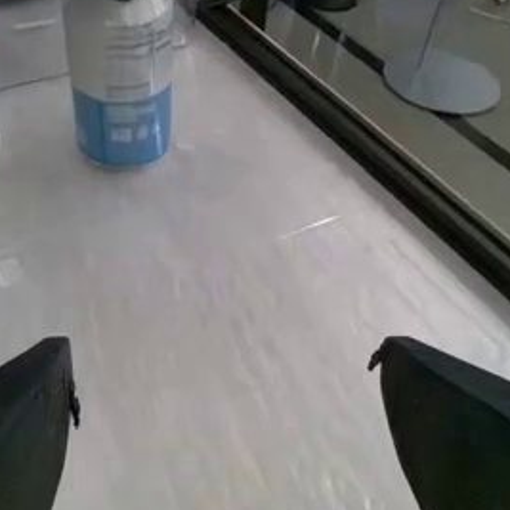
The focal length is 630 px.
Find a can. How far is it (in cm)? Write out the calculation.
Pixel: (119, 33)
Edges: (69, 63), (170, 63)
Apparent size = 170 - 69 = 101 px
Physical size ~ 6.1 cm
Distance from the camera = focal length * physical size / apparent size = 630 * 6.1 / 101 = 38.0 cm
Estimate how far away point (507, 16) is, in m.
2.732
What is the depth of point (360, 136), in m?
0.447
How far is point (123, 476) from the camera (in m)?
0.278
